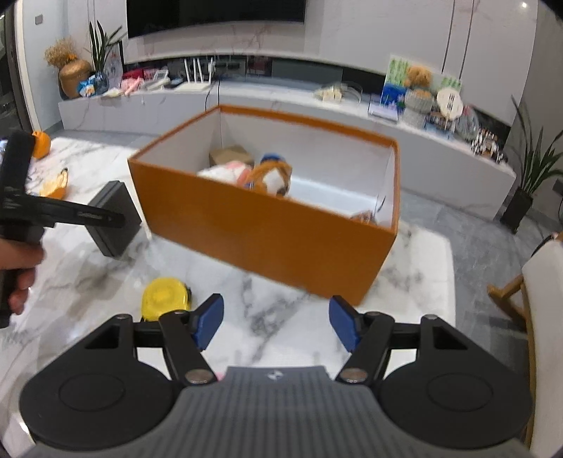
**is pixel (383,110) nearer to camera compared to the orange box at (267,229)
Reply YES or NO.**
NO

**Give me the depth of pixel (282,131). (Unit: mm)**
397 millimetres

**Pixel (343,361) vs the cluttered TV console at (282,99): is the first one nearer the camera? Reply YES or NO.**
YES

